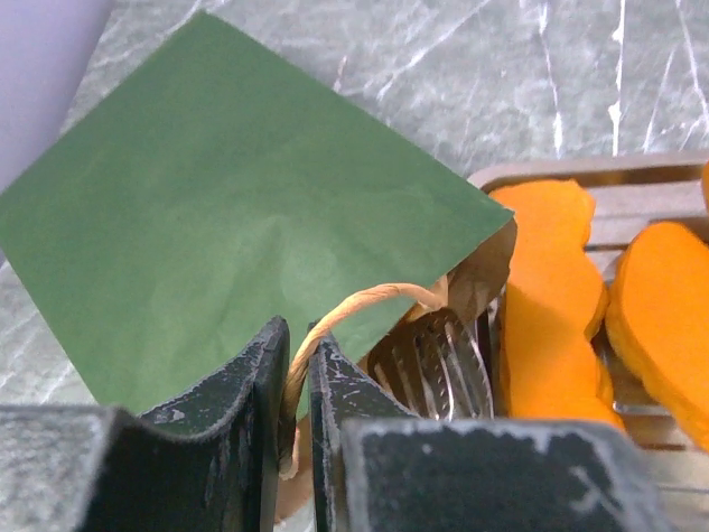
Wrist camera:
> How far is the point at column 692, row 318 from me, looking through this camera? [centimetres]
It's 27.2 cm away.
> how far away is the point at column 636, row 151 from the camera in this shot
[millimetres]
The camera is 365 mm from the point at column 636, row 151.
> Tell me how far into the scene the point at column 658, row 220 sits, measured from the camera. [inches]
Depth: 13.5 in.
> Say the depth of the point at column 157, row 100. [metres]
About 0.310 m.
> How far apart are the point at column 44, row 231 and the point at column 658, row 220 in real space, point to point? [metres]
I get 0.404 m.
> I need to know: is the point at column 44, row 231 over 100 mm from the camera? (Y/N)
Y.
